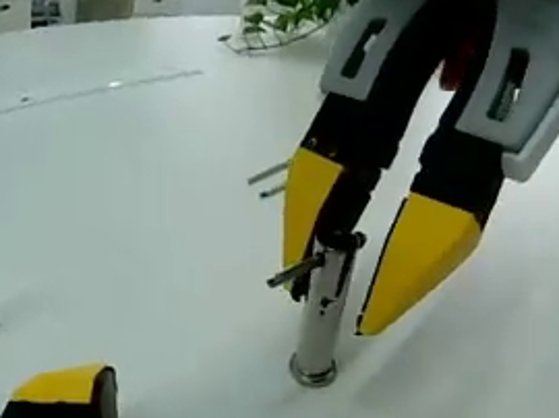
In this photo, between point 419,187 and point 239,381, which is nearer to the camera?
point 419,187

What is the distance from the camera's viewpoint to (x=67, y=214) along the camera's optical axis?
0.241 metres

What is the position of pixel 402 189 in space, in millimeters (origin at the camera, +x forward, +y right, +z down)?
(322, 93, -15)

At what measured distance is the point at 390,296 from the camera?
0.124 m

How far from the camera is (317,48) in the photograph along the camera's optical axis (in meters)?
0.900

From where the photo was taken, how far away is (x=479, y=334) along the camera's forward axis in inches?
7.39

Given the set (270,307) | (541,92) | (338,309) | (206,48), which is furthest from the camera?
(206,48)

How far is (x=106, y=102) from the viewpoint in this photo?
1.394ft

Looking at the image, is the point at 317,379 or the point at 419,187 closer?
the point at 419,187

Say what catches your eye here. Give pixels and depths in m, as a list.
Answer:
- held metal pin (317, 334): 0.143 m

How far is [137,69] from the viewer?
0.561 m

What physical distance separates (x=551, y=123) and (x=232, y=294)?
0.495 ft

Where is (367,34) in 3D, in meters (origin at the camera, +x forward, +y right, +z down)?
(0.148, 0.031, -0.064)

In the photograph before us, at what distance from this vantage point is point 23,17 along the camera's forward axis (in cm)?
229.0

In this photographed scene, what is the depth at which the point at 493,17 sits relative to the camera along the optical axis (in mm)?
124

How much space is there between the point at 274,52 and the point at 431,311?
0.680 metres

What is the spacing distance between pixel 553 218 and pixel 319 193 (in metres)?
0.265
